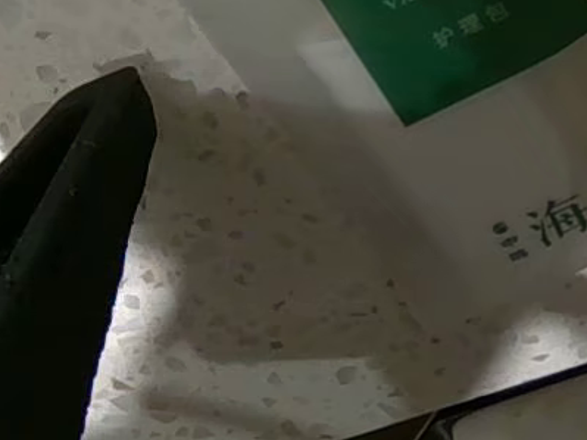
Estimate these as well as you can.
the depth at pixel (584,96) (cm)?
13
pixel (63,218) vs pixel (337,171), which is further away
pixel (337,171)
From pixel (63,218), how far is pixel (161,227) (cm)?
4
